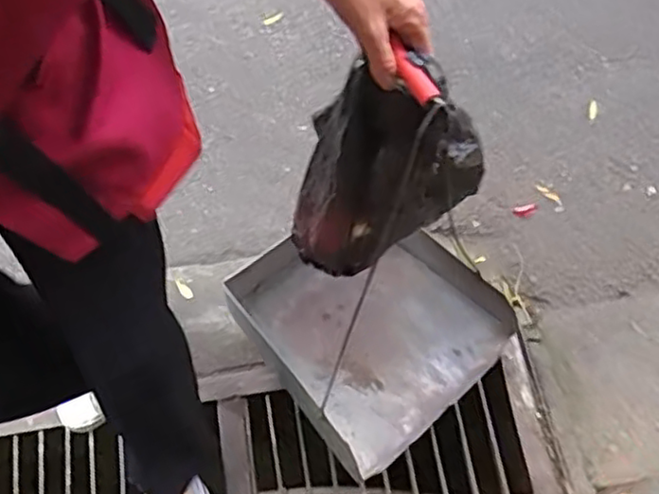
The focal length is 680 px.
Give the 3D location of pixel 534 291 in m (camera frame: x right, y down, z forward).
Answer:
(0.357, 0.078, 1.184)

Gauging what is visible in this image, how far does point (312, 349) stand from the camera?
1.017 m

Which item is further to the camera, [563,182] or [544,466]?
[563,182]

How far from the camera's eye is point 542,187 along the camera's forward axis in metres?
1.301

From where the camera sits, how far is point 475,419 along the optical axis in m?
1.062

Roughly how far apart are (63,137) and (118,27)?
88 mm

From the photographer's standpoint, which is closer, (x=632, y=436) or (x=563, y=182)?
(x=632, y=436)

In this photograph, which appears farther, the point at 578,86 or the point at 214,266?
the point at 578,86

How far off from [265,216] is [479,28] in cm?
71.0

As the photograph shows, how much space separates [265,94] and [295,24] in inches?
8.67

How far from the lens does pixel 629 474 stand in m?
1.016

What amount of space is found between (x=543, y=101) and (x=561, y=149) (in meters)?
0.140

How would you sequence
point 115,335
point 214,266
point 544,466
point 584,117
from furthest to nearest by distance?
point 584,117 > point 214,266 > point 544,466 > point 115,335

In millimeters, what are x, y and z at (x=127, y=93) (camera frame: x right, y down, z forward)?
(-149, -114, 502)

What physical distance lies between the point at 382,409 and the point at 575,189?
0.599 metres

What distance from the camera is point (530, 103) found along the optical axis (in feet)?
4.661

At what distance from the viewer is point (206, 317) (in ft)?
3.815

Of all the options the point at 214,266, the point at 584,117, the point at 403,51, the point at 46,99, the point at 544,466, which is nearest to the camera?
the point at 46,99

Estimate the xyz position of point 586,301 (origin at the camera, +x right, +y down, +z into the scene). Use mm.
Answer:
(447, 95, 1182)

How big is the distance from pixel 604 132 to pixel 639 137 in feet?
0.219

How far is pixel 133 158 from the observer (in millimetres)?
517

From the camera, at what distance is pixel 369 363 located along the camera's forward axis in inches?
40.31

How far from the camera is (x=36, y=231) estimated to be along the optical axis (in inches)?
20.71
